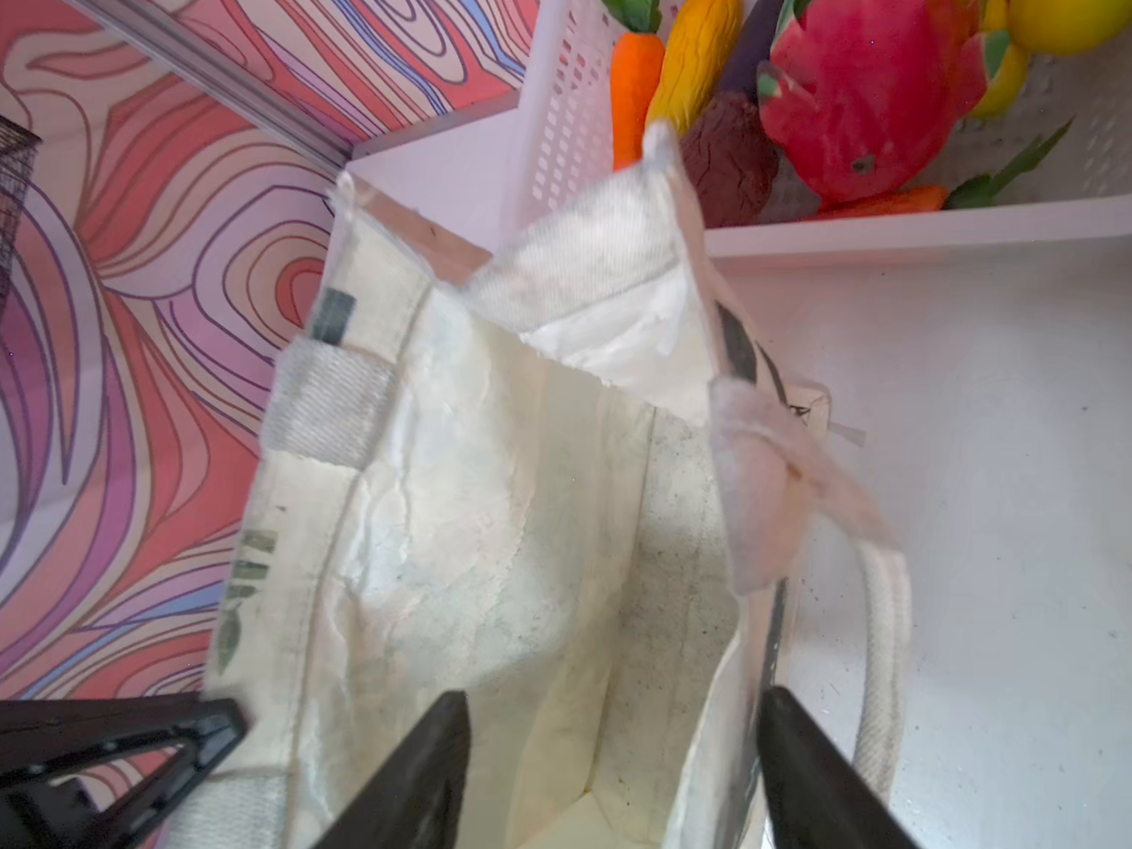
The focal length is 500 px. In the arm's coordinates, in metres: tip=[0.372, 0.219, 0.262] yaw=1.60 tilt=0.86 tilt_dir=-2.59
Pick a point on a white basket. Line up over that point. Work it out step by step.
White basket: pixel (969, 225)
Going straight down, the gripper lands at: (812, 611)
Gap right in the image ≈ 0.092 m
Gap up in the image ≈ 0.148 m
Image right, in the arm's axes = (cos(yaw), sin(yaw)) = (cos(1.60), sin(1.60)) = (-0.029, 1.000)
Image up, in the arm's axes = (-sin(yaw), cos(yaw)) = (-1.000, -0.029)
Move = gap right · image right + gap up · image up = 0.092 · (-0.029, 1.000) + 0.148 · (-1.000, -0.029) = (-0.151, 0.088) m
New position = tip + move = (0.372, 0.219) + (-0.151, 0.088) = (0.221, 0.307) m
Length of the move = √((-0.151)² + 0.088²) = 0.175 m
Lined up to begin with (within 0.02 m)? 0.175 ≥ 0.02, so no
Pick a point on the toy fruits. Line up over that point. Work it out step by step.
Toy fruits: pixel (870, 92)
Going straight down, the gripper lands at: (812, 611)
Gap right in the image ≈ 0.066 m
Gap up in the image ≈ 0.223 m
Image right, in the arm's axes = (cos(yaw), sin(yaw)) = (cos(1.60), sin(1.60)) = (-0.029, 1.000)
Image up, in the arm's axes = (-sin(yaw), cos(yaw)) = (-1.000, -0.029)
Move = gap right · image right + gap up · image up = 0.066 · (-0.029, 1.000) + 0.223 · (-1.000, -0.029) = (-0.225, 0.060) m
New position = tip + move = (0.372, 0.219) + (-0.225, 0.060) = (0.147, 0.279) m
Length of the move = √((-0.225)² + 0.060²) = 0.233 m
Lined up to begin with (within 0.02 m)? 0.233 ≥ 0.02, so no
